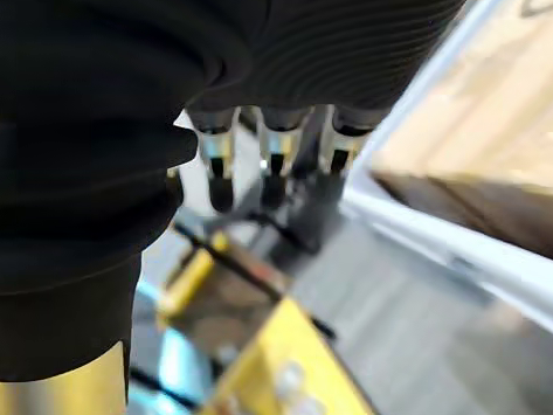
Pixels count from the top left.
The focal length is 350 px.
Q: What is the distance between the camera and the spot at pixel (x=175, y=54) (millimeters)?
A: 55 mm
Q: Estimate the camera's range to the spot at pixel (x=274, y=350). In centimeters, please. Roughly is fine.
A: 89 cm
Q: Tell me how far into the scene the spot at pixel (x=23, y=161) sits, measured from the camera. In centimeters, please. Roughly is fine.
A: 4 cm
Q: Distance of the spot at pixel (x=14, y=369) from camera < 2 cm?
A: no
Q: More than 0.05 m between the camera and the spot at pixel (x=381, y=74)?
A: yes
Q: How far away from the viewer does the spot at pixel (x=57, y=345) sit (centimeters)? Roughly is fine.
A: 6 cm
